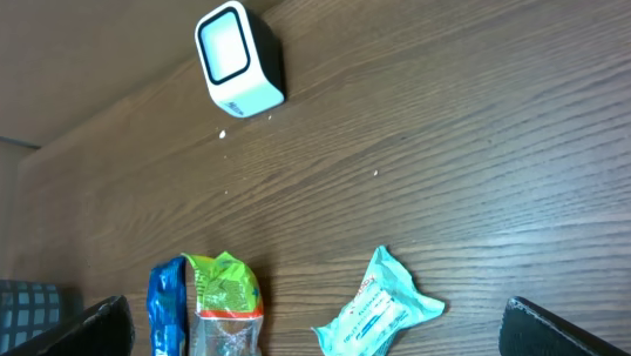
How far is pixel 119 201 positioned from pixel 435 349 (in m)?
0.587

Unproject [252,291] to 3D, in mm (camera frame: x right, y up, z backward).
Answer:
(-71, -128, -428)

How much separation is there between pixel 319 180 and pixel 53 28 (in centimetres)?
48.3

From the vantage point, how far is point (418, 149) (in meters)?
0.396

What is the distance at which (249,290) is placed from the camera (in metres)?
0.427

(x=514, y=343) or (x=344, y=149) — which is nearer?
(x=514, y=343)

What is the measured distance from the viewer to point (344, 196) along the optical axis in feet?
1.422

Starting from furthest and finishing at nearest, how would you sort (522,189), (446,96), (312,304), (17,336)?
1. (17,336)
2. (312,304)
3. (446,96)
4. (522,189)

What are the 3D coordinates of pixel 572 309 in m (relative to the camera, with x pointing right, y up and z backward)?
(0.204, -0.104, -0.300)

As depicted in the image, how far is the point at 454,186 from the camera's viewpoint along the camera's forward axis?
0.368 meters

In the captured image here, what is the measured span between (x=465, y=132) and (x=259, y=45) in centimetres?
26.7

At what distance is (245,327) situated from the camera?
16.82 inches

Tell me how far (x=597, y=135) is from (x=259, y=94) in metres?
0.359

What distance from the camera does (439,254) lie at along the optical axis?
364 mm

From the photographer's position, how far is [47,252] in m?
0.798

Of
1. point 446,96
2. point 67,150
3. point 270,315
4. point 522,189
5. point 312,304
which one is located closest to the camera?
point 522,189

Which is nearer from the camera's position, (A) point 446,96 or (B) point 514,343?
(B) point 514,343

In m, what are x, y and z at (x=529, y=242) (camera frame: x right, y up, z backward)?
(0.184, -0.055, -0.325)

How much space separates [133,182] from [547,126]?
2.064ft

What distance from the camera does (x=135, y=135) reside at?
0.697 metres

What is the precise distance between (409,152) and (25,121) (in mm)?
878

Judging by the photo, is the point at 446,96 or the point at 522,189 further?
the point at 446,96

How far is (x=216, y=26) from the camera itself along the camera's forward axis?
48.3 cm
